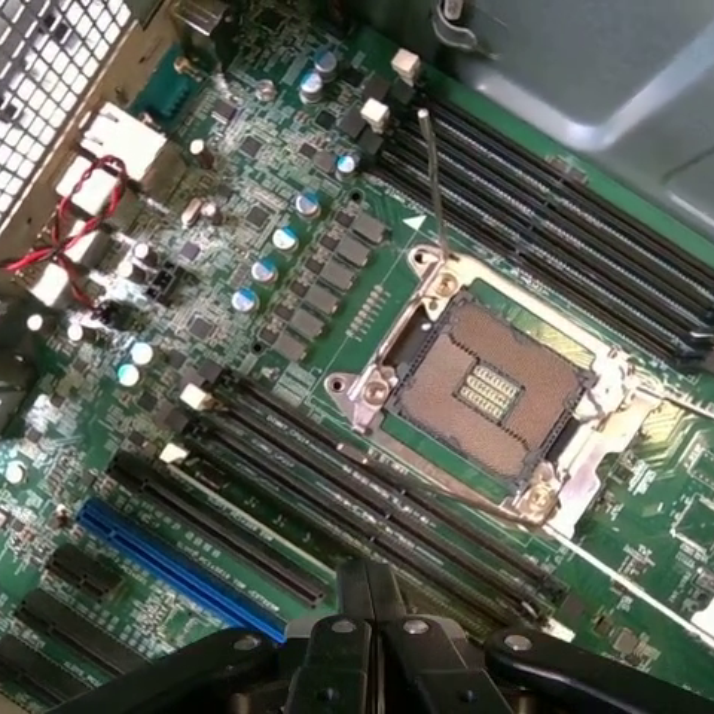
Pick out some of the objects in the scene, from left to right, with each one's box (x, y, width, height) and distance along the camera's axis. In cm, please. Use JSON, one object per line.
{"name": "black memory slot", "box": [15, 589, 132, 86], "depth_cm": 20.6}
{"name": "black expansion slot", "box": [46, 543, 76, 55], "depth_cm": 20.7}
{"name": "blue expansion slot", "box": [77, 498, 209, 145], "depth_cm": 20.7}
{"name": "black memory slot", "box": [107, 452, 222, 155], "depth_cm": 20.7}
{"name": "black memory slot", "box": [195, 431, 309, 201], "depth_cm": 21.0}
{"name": "black memory slot", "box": [207, 422, 312, 204], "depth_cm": 21.1}
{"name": "black memory slot", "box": [226, 394, 317, 217], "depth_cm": 21.5}
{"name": "black memory slot", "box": [373, 153, 332, 207], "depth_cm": 20.9}
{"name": "metal CPU socket", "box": [390, 293, 204, 187], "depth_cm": 21.4}

